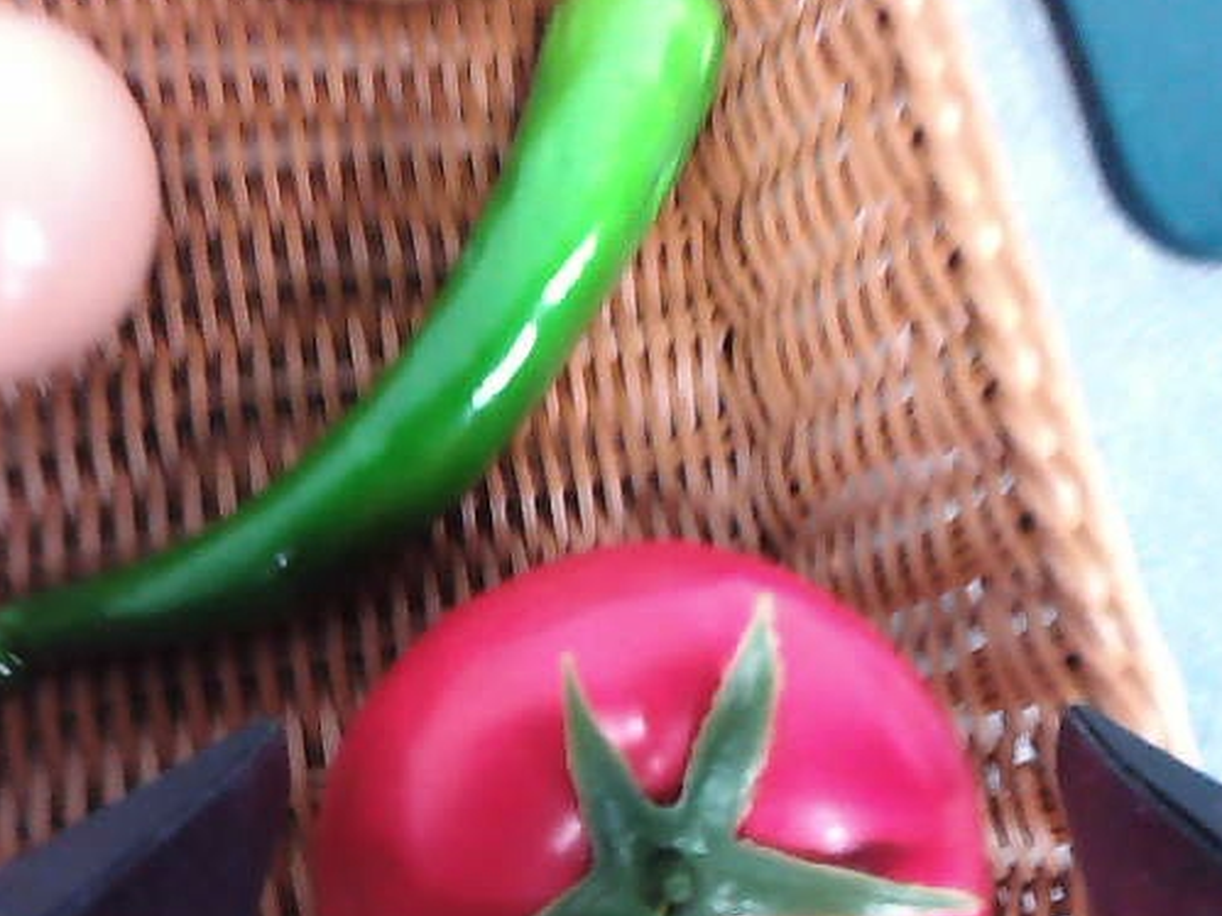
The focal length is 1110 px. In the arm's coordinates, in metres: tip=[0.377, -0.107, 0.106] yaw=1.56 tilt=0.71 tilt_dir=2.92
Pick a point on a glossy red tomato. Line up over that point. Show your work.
Glossy red tomato: at (655, 829)
Where the gripper would land: (685, 743)
Error right in the image ≈ -0.003 m
Error up in the image ≈ -0.009 m
Image right, in the arm's axes = (cos(yaw), sin(yaw)) = (cos(1.56), sin(1.56)) = (0.011, 1.000)
Image up, in the arm's axes = (-sin(yaw), cos(yaw)) = (-1.000, 0.011)
Move = error right × image right + error up × image up = -0.003 × (0.011, 1.000) + (-0.009) × (-1.000, 0.011) = (0.009, -0.003) m
Goal = tip + move = (0.377, -0.107) + (0.009, -0.003) = (0.386, -0.110) m
Distance to move = √(0.009² + (-0.003)²) = 0.009 m
Lined up to begin with (within 0.02 m)? 0.009 < 0.02, so yes
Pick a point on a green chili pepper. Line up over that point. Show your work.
Green chili pepper: at (442, 356)
Where the gripper would land: (685, 743)
Error right in the image ≈ -0.031 m
Error up in the image ≈ 0.064 m
Image right, in the arm's axes = (cos(yaw), sin(yaw)) = (cos(1.56), sin(1.56)) = (0.011, 1.000)
Image up, in the arm's axes = (-sin(yaw), cos(yaw)) = (-1.000, 0.011)
Move = error right × image right + error up × image up = -0.031 × (0.011, 1.000) + 0.064 × (-1.000, 0.011) = (-0.064, -0.030) m
Goal = tip + move = (0.377, -0.107) + (-0.064, -0.030) = (0.313, -0.137) m
Distance to move = √((-0.064)² + (-0.030)²) = 0.071 m
Lined up to begin with (within 0.02 m)? 0.071 ≥ 0.02, so no
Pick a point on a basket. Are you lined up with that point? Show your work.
Basket: at (904, 356)
Where the gripper would land: (685, 743)
Error right in the image ≈ 0.042 m
Error up in the image ≈ 0.065 m
Image right, in the arm's axes = (cos(yaw), sin(yaw)) = (cos(1.56), sin(1.56)) = (0.011, 1.000)
Image up, in the arm's axes = (-sin(yaw), cos(yaw)) = (-1.000, 0.011)
Move = error right × image right + error up × image up = 0.042 × (0.011, 1.000) + 0.065 × (-1.000, 0.011) = (-0.065, 0.043) m
Goal = tip + move = (0.377, -0.107) + (-0.065, 0.043) = (0.312, -0.064) m
Distance to move = √((-0.065)² + 0.043²) = 0.078 m
Lined up (within 0.02 m)? 0.078 ≥ 0.02, so no
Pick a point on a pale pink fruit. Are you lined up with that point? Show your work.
Pale pink fruit: at (6, 192)
Where the gripper would land: (685, 743)
Error right in the image ≈ -0.092 m
Error up in the image ≈ 0.078 m
Image right, in the arm's axes = (cos(yaw), sin(yaw)) = (cos(1.56), sin(1.56)) = (0.011, 1.000)
Image up, in the arm's axes = (-sin(yaw), cos(yaw)) = (-1.000, 0.011)
Move = error right × image right + error up × image up = -0.092 × (0.011, 1.000) + 0.078 × (-1.000, 0.011) = (-0.079, -0.091) m
Goal = tip + move = (0.377, -0.107) + (-0.079, -0.091) = (0.298, -0.198) m
Distance to move = √((-0.079)² + (-0.091)²) = 0.121 m
Lined up (within 0.02 m)? 0.121 ≥ 0.02, so no
